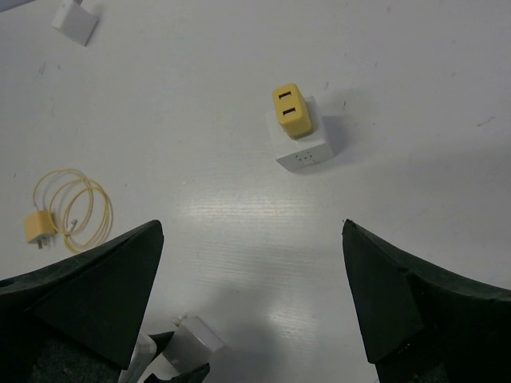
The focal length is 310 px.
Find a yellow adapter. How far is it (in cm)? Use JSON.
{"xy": [291, 111], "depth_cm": 30.2}
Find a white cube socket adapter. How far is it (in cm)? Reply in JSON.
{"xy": [304, 152], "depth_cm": 33.7}
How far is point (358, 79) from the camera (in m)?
0.385
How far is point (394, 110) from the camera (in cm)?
36.3
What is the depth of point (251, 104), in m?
0.433
